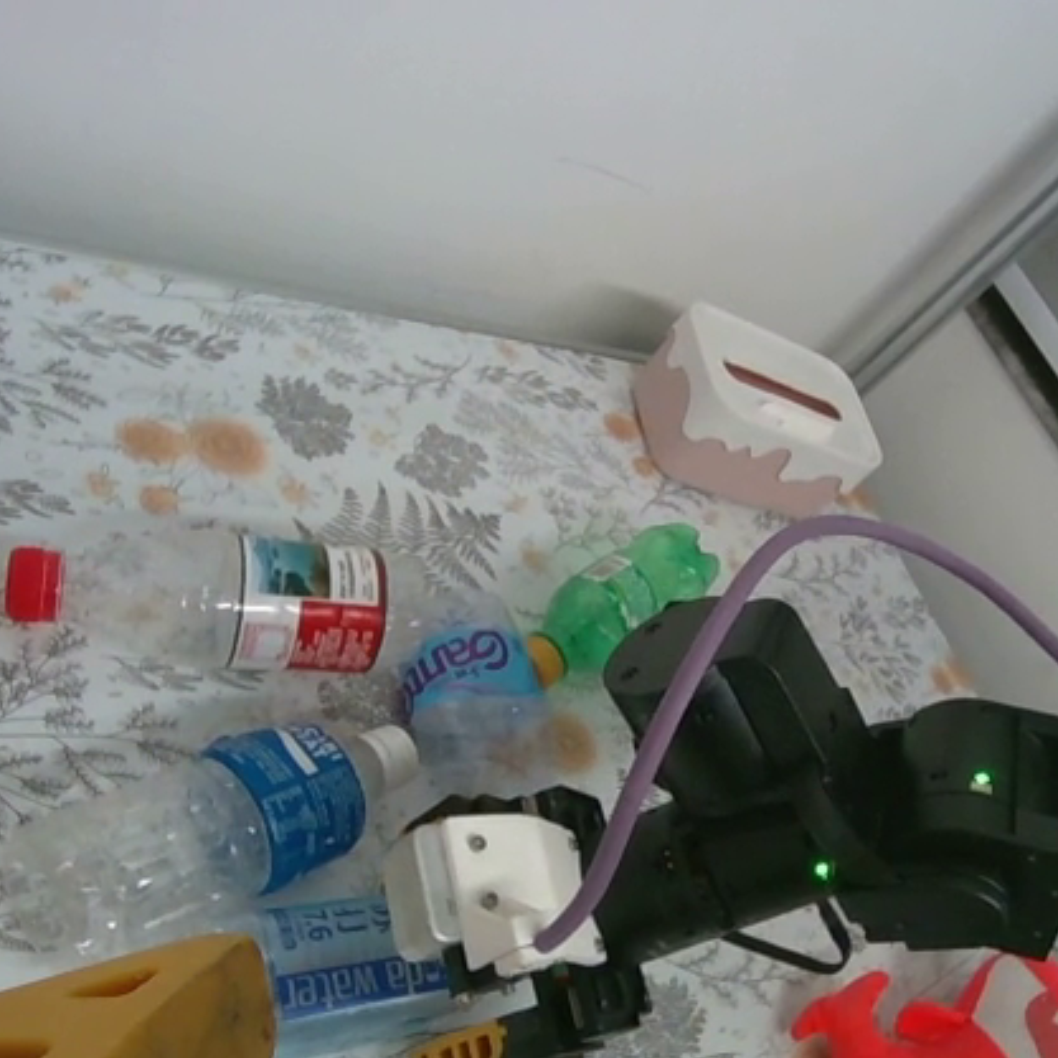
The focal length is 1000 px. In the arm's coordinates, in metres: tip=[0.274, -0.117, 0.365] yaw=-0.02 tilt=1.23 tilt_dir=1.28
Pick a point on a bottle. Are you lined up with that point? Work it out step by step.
Bottle: at (130, 871)
Going straight down, the gripper lands: below the image
Gap right in the image ≈ -0.019 m
Gap up in the image ≈ 0.133 m
Image right, in the arm's axes = (cos(yaw), sin(yaw)) = (cos(-0.02), sin(-0.02)) = (1.000, -0.020)
Image up, in the arm's axes = (-sin(yaw), cos(yaw)) = (0.020, 1.000)
Move = gap right × image right + gap up × image up = -0.019 × (1.000, -0.020) + 0.133 × (0.020, 1.000) = (-0.016, 0.133) m
Goal = tip + move = (0.274, -0.117) + (-0.016, 0.133) = (0.258, 0.016) m
Length of the move = √((-0.016)² + 0.133²) = 0.134 m
Lined up (within 0.02 m)? 0.134 ≥ 0.02, so no
